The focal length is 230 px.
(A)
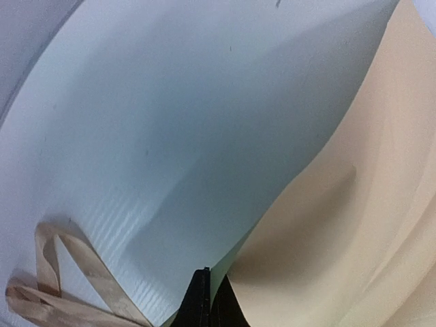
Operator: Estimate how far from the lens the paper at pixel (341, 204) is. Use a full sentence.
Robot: The range from the camera to the paper at pixel (341, 204) is 7.4 inches.
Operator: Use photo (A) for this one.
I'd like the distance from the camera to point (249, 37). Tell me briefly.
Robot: The camera's distance to point (249, 37) comes out to 7.2 inches.
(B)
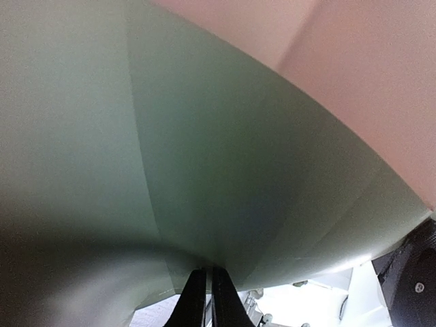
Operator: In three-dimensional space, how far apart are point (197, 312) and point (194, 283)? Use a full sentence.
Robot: The direct distance between point (197, 312) and point (194, 283) works out to 0.7 inches.
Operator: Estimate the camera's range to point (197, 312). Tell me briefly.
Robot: The camera sees point (197, 312) at a depth of 2.4 inches.
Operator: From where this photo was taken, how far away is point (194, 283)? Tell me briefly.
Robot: The camera sees point (194, 283) at a depth of 3.1 inches.
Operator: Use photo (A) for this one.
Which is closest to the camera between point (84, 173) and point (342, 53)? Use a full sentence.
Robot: From the camera's viewpoint, the closer of point (84, 173) and point (342, 53) is point (84, 173).
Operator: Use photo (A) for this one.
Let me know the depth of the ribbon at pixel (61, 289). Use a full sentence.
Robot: Measured from the camera, the ribbon at pixel (61, 289) is 6.6 inches away.
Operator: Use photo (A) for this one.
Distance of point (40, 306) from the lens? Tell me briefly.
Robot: The camera is separated from point (40, 306) by 6.3 inches.
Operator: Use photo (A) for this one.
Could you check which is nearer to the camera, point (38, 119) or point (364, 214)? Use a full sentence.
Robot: Between point (38, 119) and point (364, 214), the one that comes first in depth is point (38, 119).
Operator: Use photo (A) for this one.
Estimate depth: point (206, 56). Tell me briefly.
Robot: Point (206, 56) has a depth from the camera of 7.0 inches.
